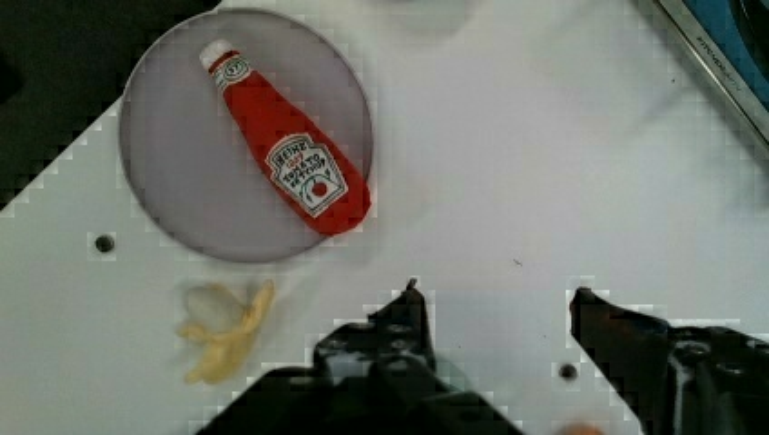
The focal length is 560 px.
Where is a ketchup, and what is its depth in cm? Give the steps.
Pixel: (289, 154)
Edges: (202, 52), (356, 224)
Apparent size = √((356 − 202)² + (224 − 52)²) = 231 px
Real size ≈ 20.4 cm
Depth = focal length × real size ÷ apparent size = 560 × 20.4 ÷ 231 = 49.5 cm
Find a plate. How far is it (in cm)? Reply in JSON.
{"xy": [171, 182], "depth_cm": 50.8}
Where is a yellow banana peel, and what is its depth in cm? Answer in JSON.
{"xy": [222, 330], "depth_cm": 52.9}
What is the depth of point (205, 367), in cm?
53.0
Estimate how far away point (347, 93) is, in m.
0.531
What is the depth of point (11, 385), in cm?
52.3
